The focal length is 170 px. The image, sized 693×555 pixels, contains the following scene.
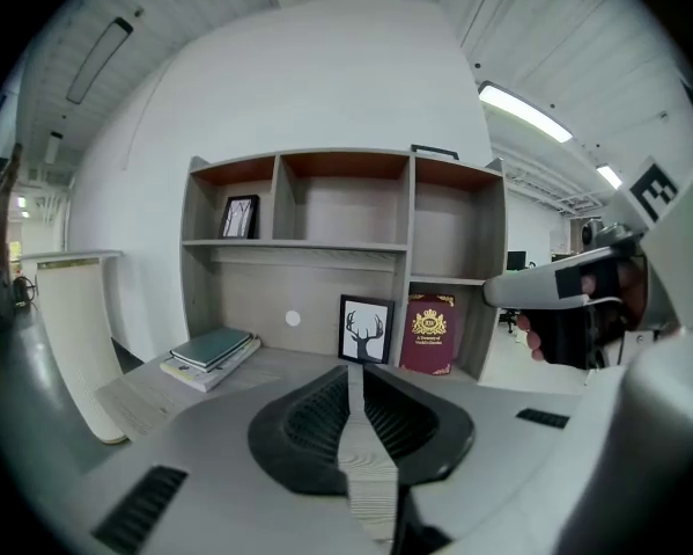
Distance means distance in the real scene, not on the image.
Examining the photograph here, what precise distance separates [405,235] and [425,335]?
0.259 m

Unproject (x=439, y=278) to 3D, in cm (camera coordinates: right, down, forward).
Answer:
(19.9, 0.3, 34.8)

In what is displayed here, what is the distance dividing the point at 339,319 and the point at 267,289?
23.7 centimetres

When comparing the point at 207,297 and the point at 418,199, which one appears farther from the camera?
the point at 207,297

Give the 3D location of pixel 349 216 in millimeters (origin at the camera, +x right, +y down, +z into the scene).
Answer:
(9, -172, 472)

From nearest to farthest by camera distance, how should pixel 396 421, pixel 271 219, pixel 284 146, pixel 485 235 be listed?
pixel 396 421 → pixel 271 219 → pixel 485 235 → pixel 284 146

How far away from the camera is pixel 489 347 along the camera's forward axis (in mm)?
357

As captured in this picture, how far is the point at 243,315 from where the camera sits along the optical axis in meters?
0.527

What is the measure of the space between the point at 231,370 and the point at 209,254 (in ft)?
1.229

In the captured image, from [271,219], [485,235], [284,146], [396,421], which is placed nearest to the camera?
[396,421]

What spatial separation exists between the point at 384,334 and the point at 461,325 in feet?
0.851

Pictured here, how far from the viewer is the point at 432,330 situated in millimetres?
420

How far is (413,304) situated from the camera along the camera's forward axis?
0.435 metres

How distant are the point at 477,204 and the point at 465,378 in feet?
1.656

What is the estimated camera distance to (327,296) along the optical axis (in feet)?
1.640

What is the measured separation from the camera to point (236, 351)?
1.440ft

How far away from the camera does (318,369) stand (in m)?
0.447

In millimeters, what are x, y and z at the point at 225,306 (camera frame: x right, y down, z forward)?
(-416, 100, 528)

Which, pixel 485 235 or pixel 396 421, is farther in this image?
pixel 485 235

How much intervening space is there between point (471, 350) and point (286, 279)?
0.587m

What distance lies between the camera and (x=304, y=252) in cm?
47.7

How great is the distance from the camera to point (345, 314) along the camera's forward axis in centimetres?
48.8

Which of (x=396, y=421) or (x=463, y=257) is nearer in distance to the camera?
(x=396, y=421)
